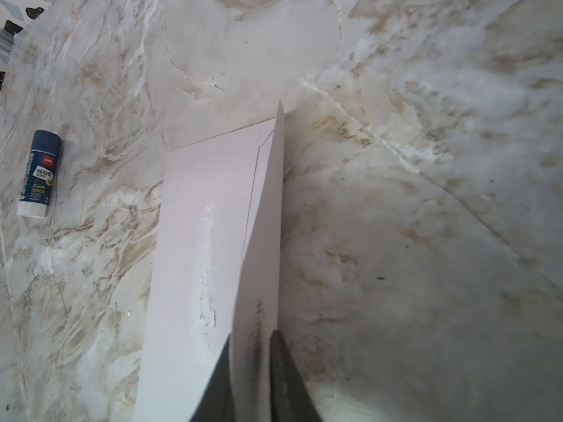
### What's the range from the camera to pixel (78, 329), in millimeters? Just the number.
196

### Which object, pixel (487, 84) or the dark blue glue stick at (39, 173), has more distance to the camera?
dark blue glue stick at (39, 173)

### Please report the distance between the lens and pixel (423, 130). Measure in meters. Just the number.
0.123

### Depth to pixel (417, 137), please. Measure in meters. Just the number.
0.123

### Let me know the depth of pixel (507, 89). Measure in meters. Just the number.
0.114

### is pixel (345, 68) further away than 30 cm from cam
No.

